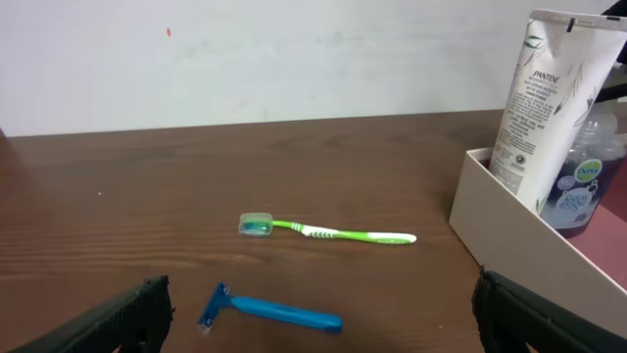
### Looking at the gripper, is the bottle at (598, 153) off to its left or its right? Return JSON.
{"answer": "right"}

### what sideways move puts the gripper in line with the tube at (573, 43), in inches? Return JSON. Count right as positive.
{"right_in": 6.8}

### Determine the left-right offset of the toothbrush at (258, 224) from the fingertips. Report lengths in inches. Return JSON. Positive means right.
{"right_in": -2.5}

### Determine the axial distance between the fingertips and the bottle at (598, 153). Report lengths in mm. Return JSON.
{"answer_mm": 180}

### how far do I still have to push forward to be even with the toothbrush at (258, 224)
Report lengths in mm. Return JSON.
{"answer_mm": 218}

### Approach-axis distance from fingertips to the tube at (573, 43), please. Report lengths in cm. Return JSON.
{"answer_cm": 15.9}

